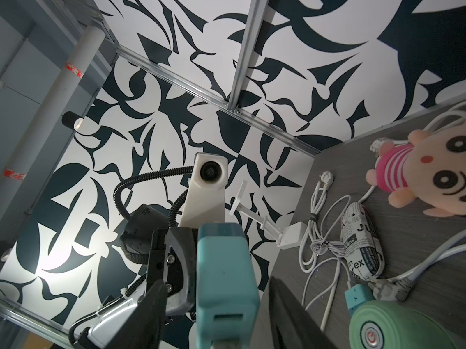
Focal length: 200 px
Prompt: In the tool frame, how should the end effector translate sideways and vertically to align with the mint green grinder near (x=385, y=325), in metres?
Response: right 0.17 metres; down 0.14 metres

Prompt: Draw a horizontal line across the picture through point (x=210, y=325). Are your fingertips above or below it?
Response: above

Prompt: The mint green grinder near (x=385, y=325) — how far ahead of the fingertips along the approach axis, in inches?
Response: 2 inches

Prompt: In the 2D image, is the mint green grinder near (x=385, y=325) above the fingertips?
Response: no

